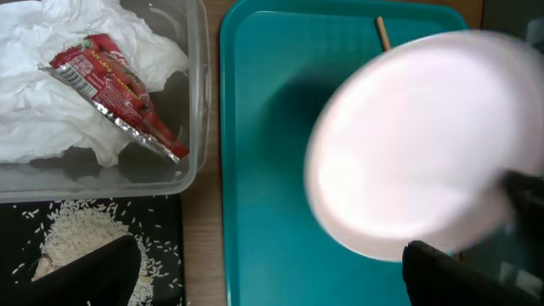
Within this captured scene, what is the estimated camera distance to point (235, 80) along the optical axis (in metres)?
0.30

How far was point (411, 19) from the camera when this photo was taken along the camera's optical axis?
32.8 cm

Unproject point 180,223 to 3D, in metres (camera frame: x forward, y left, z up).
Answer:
(0.314, 0.105, -0.080)

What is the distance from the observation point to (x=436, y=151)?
0.701ft

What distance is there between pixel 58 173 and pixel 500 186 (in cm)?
39.0

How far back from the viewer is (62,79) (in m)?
0.23

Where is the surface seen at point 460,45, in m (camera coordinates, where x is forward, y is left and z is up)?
(0.182, -0.125, 0.072)

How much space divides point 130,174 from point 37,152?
3.61 inches

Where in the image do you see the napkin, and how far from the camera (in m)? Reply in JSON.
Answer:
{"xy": [51, 110], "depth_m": 0.252}

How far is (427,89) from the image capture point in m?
0.19

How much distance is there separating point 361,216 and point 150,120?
20.1cm

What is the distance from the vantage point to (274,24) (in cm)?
30.1

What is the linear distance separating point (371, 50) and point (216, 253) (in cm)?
30.4

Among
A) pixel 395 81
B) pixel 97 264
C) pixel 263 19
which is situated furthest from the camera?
pixel 263 19

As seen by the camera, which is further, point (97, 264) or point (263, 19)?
point (263, 19)

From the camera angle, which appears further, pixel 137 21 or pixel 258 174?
pixel 258 174

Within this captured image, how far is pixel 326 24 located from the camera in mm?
312

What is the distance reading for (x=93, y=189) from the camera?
19.7 centimetres
